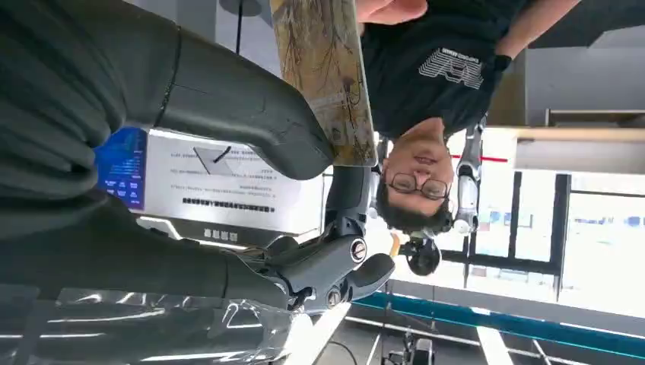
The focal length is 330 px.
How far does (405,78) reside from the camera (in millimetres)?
818

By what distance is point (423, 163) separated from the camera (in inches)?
34.34

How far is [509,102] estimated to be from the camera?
242.2 cm

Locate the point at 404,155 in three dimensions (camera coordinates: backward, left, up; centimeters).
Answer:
(-89.2, -22.0, 8.0)

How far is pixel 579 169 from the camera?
2.293 meters

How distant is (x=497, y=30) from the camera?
85.8cm

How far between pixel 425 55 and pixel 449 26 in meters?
0.092

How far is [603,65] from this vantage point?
2430 mm

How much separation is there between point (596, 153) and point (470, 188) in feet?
4.248

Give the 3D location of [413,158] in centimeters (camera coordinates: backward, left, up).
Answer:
(-87.9, -24.1, 7.1)

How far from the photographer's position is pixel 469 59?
2.788 ft

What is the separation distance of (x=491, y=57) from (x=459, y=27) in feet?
0.517

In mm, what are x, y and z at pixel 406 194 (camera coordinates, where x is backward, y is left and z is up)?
(-885, -224, -25)

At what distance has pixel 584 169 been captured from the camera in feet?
7.473

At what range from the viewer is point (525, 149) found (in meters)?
2.504
